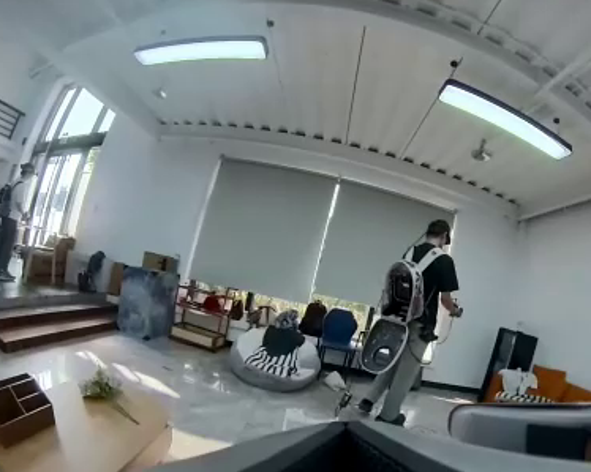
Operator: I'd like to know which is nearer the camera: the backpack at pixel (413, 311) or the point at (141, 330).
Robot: The backpack at pixel (413, 311)
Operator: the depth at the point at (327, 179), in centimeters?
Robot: 331.2 cm
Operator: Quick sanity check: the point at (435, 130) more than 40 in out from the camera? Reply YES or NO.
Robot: YES
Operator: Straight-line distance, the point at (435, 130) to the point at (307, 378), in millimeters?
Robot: 2803 mm
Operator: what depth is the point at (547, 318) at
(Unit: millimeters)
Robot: 1685 mm
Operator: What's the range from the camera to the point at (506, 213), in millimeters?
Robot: 2659 mm
